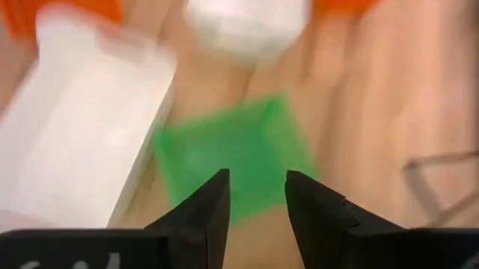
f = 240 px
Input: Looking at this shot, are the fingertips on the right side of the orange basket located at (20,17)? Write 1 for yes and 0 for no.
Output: 1
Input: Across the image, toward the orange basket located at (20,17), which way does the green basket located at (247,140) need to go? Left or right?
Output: left
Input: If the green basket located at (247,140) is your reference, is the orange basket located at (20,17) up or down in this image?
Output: up
